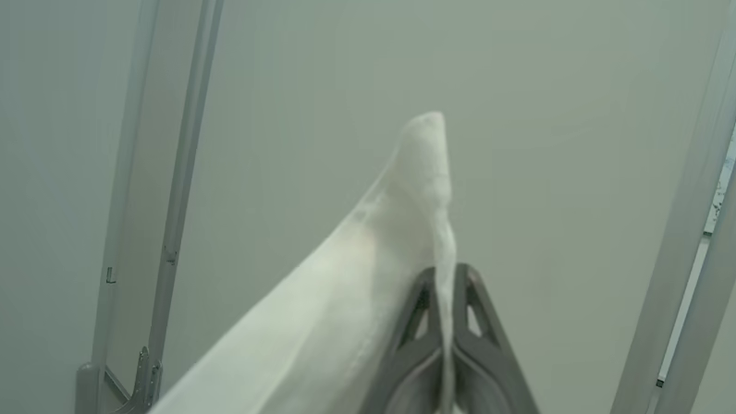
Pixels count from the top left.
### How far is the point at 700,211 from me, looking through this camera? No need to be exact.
Approximately 41 centimetres

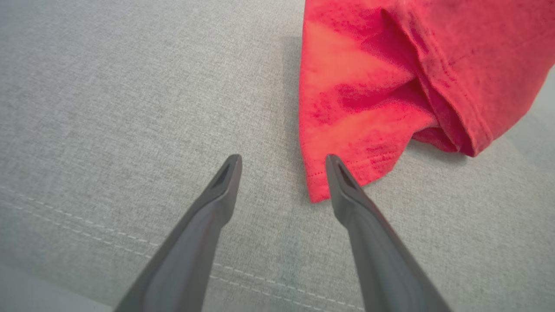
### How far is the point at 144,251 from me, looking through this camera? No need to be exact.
Approximately 11 centimetres

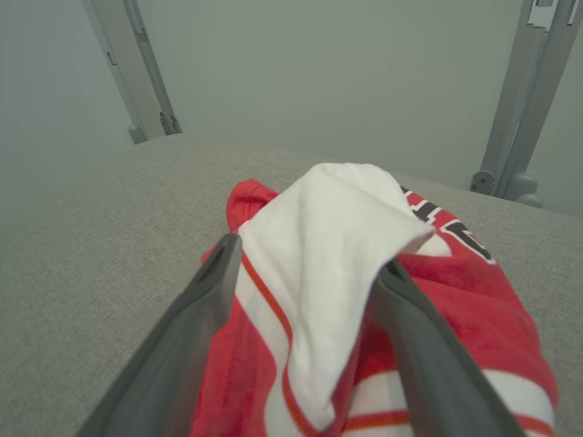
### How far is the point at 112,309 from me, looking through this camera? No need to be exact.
Approximately 20 centimetres

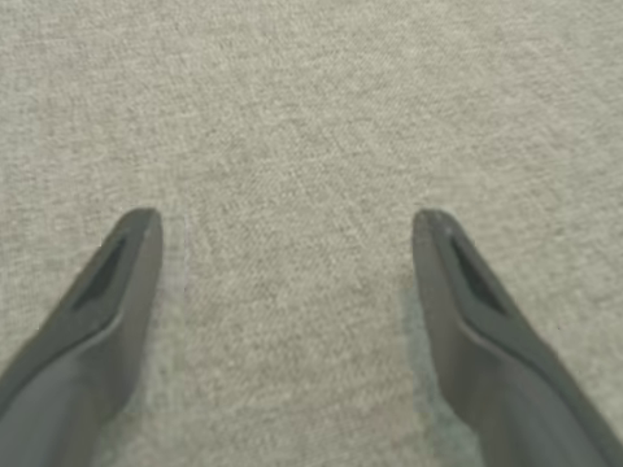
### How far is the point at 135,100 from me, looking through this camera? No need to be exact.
Approximately 13 centimetres

